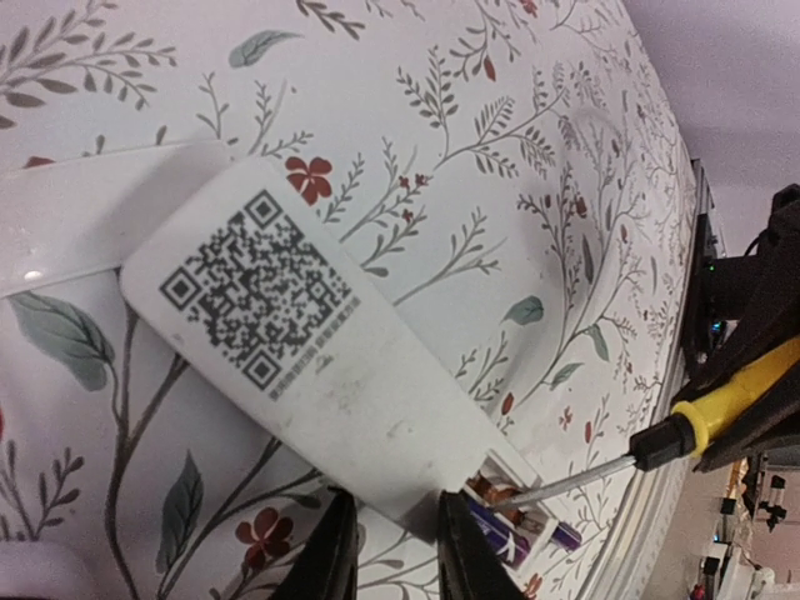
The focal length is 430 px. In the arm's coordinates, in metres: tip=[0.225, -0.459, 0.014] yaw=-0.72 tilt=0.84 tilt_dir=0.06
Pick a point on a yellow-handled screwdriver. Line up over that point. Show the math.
Yellow-handled screwdriver: at (695, 424)
Where the gripper would land: (397, 510)
Offset right in the picture ~ 0.076 m
Offset up in the picture ~ 0.013 m
Picture right, in the arm's axes = (cos(yaw), sin(yaw)) = (cos(-0.72), sin(-0.72)) = (0.752, -0.659)
Picture up, in the arm's axes = (-sin(yaw), cos(yaw)) = (0.659, 0.752)
Move = offset right * picture right + offset up * picture up = 0.076 * (0.752, -0.659) + 0.013 * (0.659, 0.752) = (0.066, -0.040) m
Target = tip + move = (0.225, -0.459) + (0.066, -0.040) = (0.291, -0.499) m
Length of the move = sqrt(0.066**2 + (-0.040)**2) = 0.077 m
Lined up already (within 0.02 m)? 0.077 >= 0.02, so no
